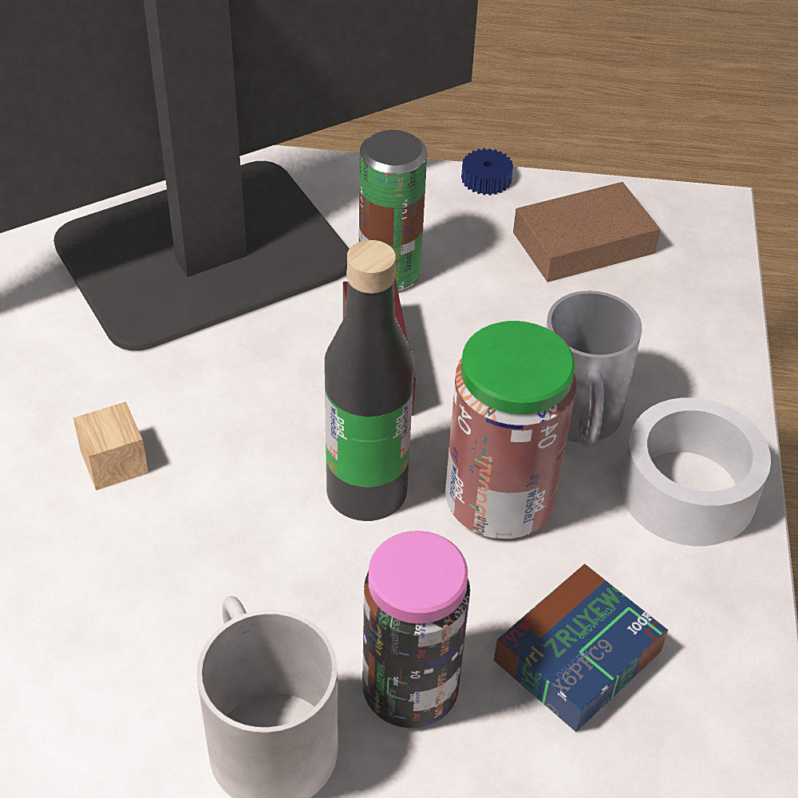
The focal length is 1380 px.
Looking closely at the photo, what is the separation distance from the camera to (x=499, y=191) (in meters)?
1.25

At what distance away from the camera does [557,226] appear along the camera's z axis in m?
1.18

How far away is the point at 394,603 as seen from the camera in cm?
79.1

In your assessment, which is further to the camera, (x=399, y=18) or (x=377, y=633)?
(x=399, y=18)

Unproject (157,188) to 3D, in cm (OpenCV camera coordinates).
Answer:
(-21.8, -19.0, 124.3)

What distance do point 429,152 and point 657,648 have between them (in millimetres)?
1712

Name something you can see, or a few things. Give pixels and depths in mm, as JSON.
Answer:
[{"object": "mug", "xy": [269, 691], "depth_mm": 897}, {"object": "block", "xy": [111, 445], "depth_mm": 989}]

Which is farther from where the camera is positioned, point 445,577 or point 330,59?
point 330,59

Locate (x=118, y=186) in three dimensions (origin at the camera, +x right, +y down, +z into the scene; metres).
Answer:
(-0.221, -0.168, 1.085)

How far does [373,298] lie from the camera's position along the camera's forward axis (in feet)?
2.81

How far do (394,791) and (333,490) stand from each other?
0.744 ft

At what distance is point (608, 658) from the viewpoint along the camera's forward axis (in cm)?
89.6

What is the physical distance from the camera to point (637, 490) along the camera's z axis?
99.0 centimetres

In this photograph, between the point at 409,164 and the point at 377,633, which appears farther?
the point at 409,164

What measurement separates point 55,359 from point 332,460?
0.27 meters

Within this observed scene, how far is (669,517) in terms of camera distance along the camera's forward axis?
3.209ft

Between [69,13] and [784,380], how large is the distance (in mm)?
1476

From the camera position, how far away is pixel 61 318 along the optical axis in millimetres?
1130
